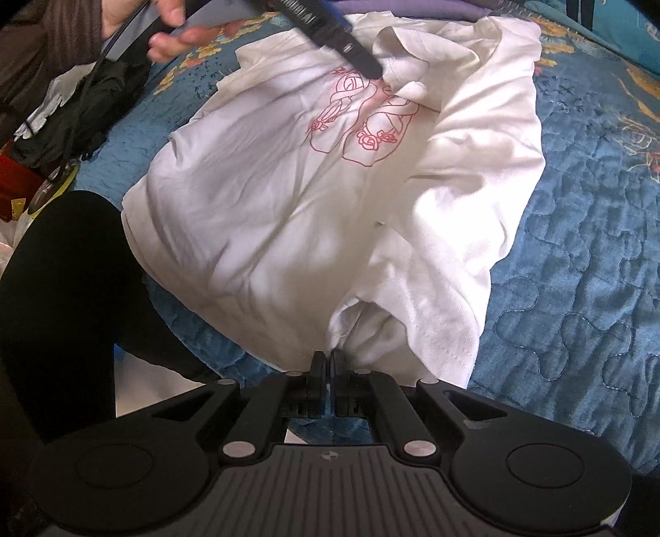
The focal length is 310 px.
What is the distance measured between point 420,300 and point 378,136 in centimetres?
13.5

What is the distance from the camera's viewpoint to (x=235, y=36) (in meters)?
0.448

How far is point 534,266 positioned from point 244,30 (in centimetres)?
67.6

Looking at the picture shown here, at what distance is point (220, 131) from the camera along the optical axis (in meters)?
0.250

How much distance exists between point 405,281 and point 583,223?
131mm

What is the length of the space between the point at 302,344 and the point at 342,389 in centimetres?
6.9

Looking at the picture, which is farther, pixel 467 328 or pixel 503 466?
pixel 467 328

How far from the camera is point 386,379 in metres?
0.090

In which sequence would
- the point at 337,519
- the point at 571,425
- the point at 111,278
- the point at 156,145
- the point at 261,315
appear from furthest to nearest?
the point at 156,145
the point at 111,278
the point at 261,315
the point at 571,425
the point at 337,519

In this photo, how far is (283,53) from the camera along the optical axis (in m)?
0.290

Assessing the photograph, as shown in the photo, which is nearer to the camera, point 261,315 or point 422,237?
point 422,237

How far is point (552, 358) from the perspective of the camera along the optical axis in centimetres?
12.1

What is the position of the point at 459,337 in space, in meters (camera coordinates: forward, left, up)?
(0.110, -0.049, -0.019)

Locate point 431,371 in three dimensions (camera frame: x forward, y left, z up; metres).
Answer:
(0.108, -0.037, -0.031)

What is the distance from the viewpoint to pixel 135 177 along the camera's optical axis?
1.099 feet

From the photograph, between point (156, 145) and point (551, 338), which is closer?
point (551, 338)

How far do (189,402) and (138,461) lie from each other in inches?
1.11

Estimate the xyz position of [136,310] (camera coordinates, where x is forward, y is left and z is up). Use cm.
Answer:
(26.9, 20.0, -2.3)

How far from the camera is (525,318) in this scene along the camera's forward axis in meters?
0.133

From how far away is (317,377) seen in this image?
100mm

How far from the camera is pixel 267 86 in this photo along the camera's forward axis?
0.253 m

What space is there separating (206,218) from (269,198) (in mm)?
51

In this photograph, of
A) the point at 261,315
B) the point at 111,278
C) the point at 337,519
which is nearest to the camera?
the point at 337,519
